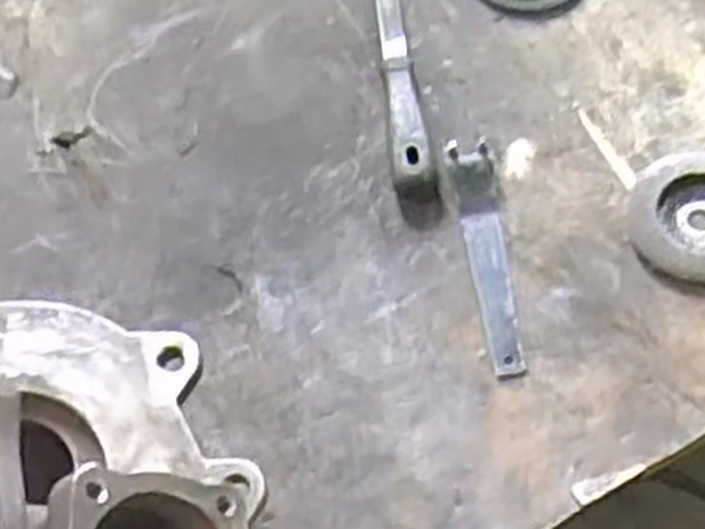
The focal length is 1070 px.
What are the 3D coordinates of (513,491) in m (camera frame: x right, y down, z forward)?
(0.095, 0.133, 0.631)

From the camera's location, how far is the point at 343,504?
0.641 meters

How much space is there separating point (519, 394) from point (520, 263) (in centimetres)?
9.0

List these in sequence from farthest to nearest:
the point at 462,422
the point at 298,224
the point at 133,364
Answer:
the point at 298,224 > the point at 462,422 > the point at 133,364

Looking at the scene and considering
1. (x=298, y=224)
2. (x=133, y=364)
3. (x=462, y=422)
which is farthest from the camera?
(x=298, y=224)

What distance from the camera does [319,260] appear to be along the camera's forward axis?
712mm

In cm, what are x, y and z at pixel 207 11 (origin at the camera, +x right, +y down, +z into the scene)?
(-10.8, -19.0, 80.5)

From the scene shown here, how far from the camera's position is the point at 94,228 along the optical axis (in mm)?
722

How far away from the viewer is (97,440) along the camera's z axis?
503mm

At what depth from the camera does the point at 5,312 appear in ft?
1.746

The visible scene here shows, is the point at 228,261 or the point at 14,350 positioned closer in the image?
the point at 14,350

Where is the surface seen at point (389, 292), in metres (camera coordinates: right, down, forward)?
(0.025, 0.018, 0.702)

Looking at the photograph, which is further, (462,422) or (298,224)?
(298,224)

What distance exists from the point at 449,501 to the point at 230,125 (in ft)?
0.984

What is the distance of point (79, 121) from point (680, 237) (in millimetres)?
422

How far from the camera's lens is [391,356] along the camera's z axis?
0.680 metres

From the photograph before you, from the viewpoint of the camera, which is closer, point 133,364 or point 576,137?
point 133,364

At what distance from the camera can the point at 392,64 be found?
765mm

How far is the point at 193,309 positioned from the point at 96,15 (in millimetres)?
255

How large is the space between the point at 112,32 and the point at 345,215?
232 mm

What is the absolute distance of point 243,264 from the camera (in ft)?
2.331

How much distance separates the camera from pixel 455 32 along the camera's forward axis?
793 mm

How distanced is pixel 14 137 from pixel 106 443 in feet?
1.075
